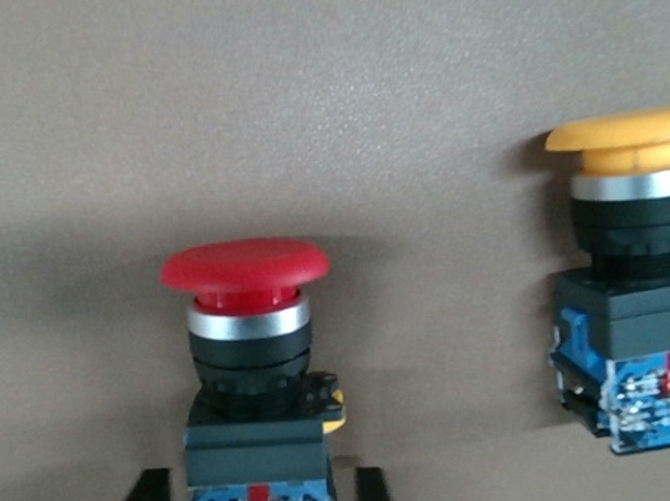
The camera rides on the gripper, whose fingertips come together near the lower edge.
the orange-yellow-capped button near [651, 287] distance from fingertips: 11.4 centimetres
